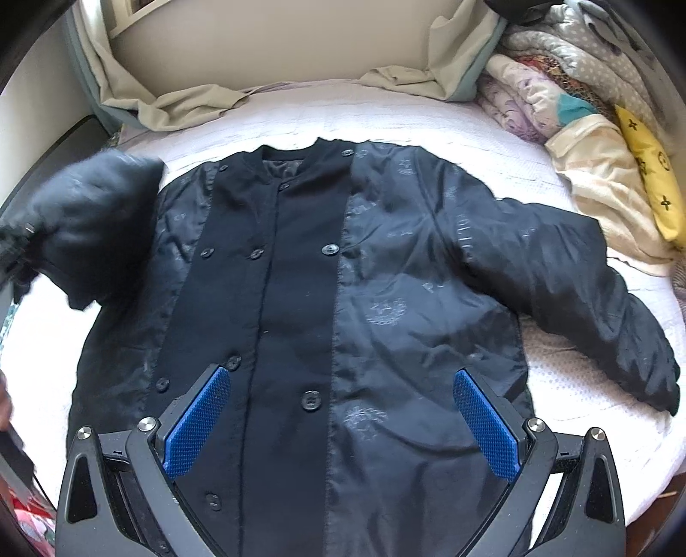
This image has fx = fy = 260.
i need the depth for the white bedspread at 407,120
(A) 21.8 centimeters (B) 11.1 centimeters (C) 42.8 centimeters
(C)

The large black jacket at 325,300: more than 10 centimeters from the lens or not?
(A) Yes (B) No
(A)

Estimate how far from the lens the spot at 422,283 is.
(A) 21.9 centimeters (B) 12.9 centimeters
(A)

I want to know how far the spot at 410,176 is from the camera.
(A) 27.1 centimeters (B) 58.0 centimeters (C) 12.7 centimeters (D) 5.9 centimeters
(A)

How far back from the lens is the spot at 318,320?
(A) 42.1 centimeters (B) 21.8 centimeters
(B)

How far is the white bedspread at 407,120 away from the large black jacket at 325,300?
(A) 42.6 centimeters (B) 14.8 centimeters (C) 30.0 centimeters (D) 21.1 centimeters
(A)

